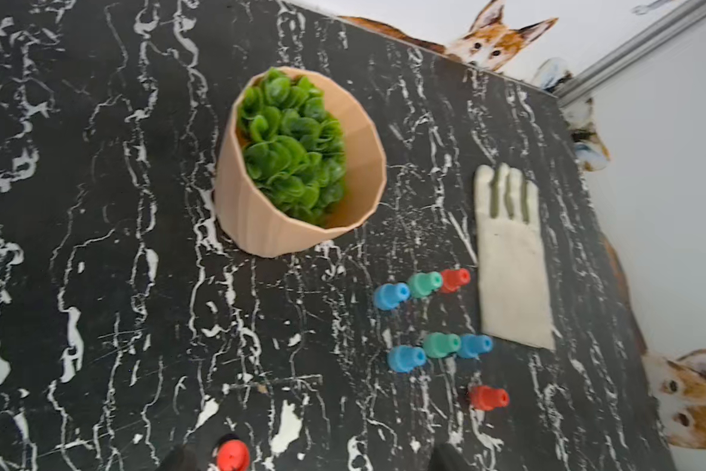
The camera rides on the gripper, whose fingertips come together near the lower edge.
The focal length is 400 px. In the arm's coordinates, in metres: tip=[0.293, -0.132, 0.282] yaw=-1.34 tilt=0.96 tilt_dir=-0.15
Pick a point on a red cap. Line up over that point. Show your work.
Red cap: pixel (232, 458)
Where the gripper would land: (157, 432)
Gap right in the picture: about 0.061 m
Gap up in the picture: about -0.019 m
Picture right, in the arm's axes = (cos(yaw), sin(yaw)) = (cos(-1.34), sin(-1.34)) = (0.229, -0.973)
Picture up, in the arm's axes = (-sin(yaw), cos(yaw)) = (0.973, 0.229)
Move = gap right * picture right + gap up * picture up = 0.061 * (0.229, -0.973) + (-0.019) * (0.973, 0.229) = (-0.005, -0.064) m
New position = tip + move = (0.293, -0.132) + (-0.005, -0.064) = (0.288, -0.196) m
Length of the move = sqrt((-0.005)^2 + (-0.064)^2) = 0.064 m
Already lined up (within 0.02 m)? 0.064 >= 0.02, so no
